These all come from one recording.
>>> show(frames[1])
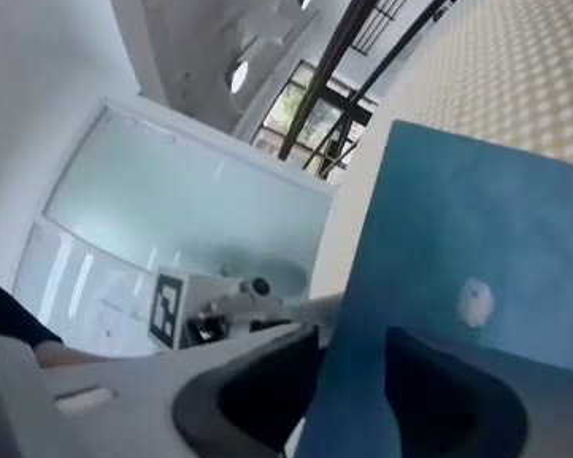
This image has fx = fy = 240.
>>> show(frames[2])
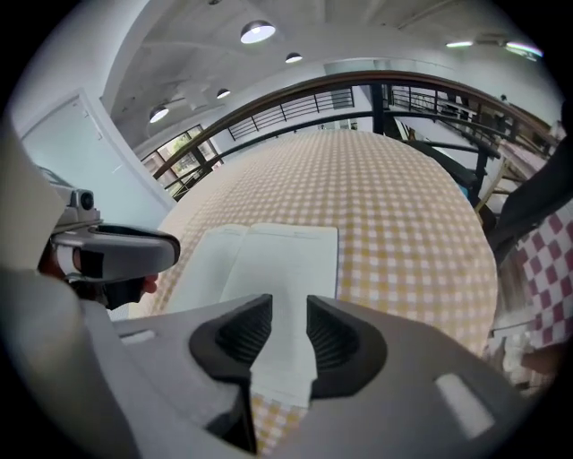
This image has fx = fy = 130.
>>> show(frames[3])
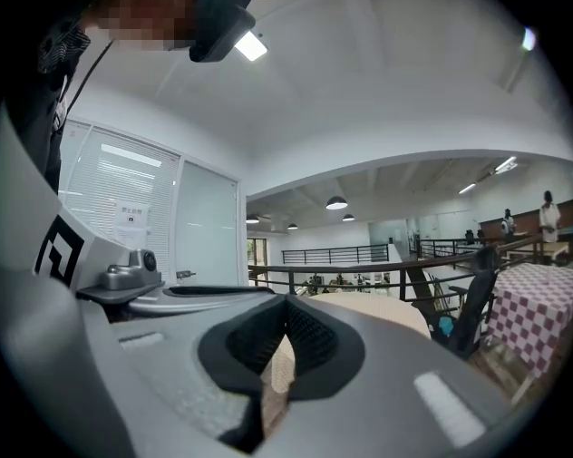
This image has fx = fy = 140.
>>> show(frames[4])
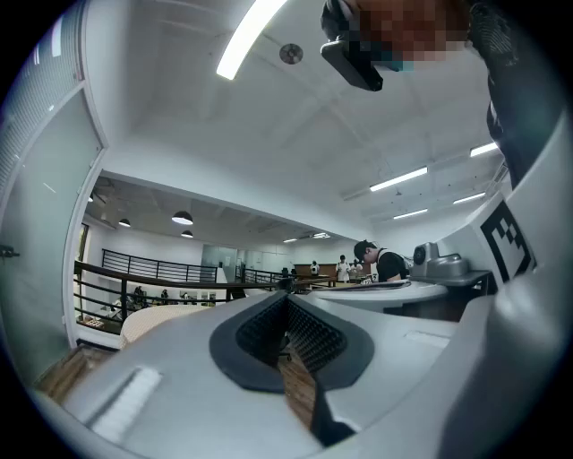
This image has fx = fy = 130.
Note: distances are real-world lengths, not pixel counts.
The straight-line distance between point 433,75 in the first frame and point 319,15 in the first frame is 27 ft.
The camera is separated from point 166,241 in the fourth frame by 20 ft.
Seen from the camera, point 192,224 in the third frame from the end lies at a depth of 1 ft.
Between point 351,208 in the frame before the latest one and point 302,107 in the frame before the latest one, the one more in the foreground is point 302,107 in the frame before the latest one.
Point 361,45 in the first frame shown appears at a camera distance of 20 ft.
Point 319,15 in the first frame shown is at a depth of 19 ft.
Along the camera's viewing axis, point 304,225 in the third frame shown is 27 ft out.
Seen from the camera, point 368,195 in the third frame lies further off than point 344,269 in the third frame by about 17 ft.
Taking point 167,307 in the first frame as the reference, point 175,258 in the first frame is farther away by 5 ft.
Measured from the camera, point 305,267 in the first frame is 6 ft away.
